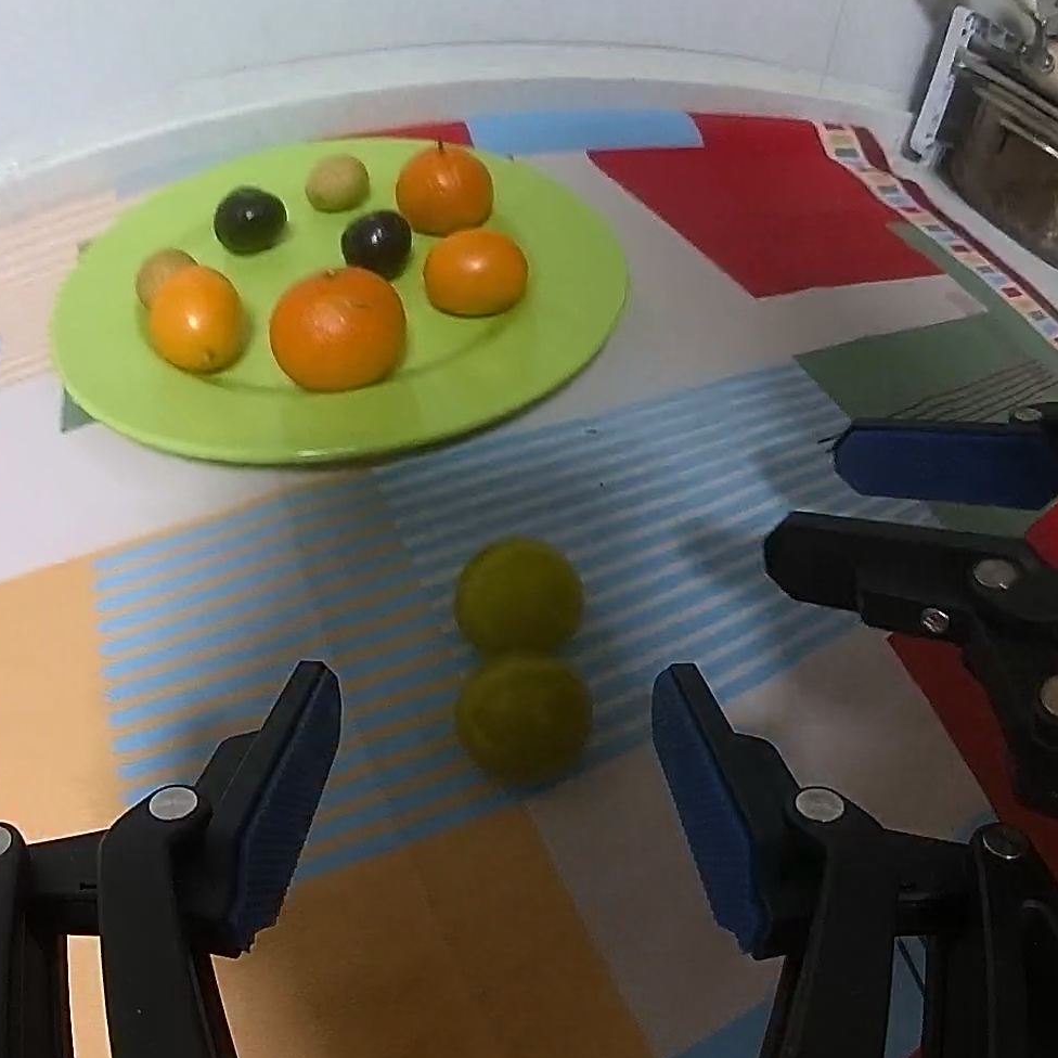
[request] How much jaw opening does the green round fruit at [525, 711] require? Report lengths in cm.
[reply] Probably around 2.7 cm.
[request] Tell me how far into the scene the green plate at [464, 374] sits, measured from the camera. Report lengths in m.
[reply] 0.199 m or so.
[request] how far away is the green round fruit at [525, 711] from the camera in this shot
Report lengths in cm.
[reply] Around 12.4 cm.
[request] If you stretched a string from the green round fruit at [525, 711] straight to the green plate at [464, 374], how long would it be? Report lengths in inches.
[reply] About 4.3 in.
